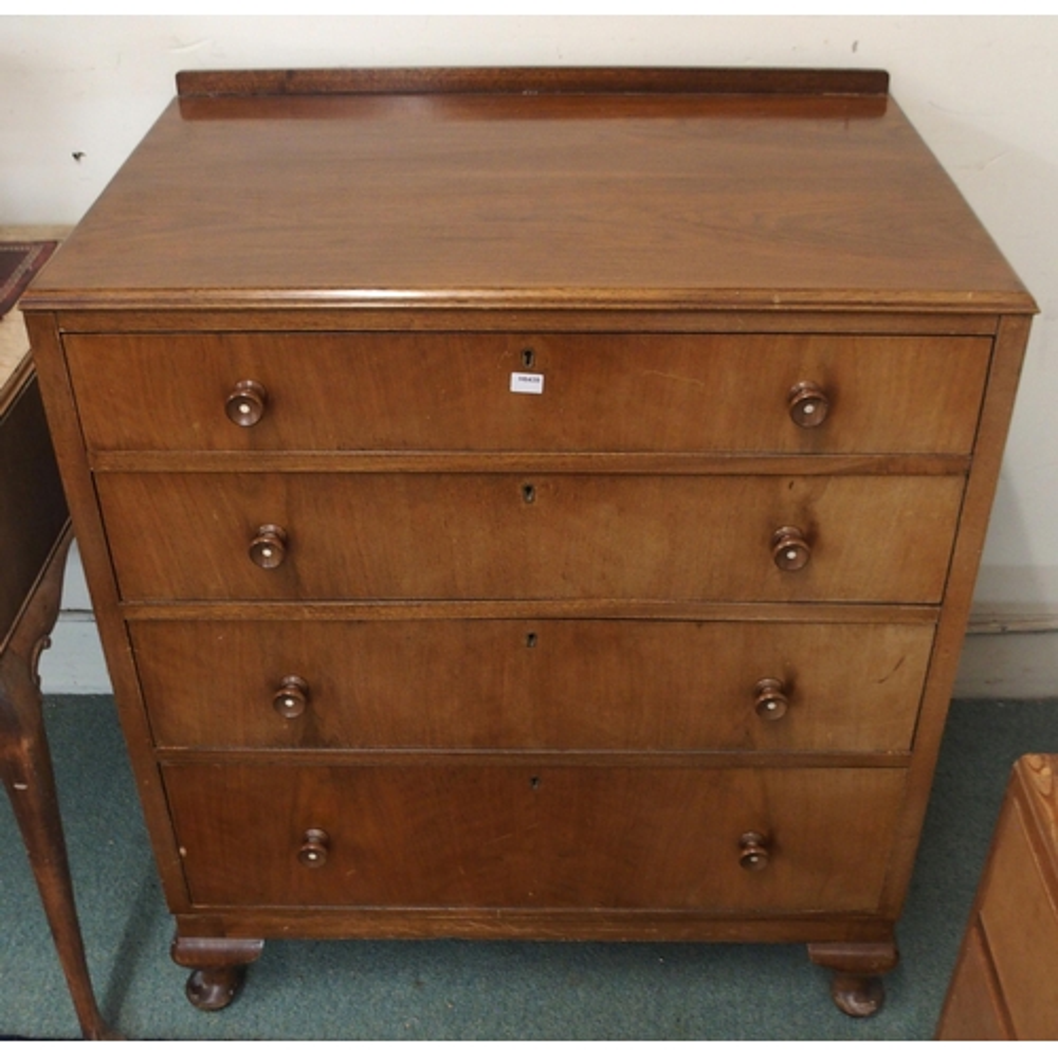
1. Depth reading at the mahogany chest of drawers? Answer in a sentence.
The camera is separated from the mahogany chest of drawers by 1.77 m.
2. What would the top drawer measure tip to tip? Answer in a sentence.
The physical length of the top drawer comes to roughly 0.80 m.
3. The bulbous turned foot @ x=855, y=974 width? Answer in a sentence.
The width of the bulbous turned foot @ x=855, y=974 is 0.09 m.
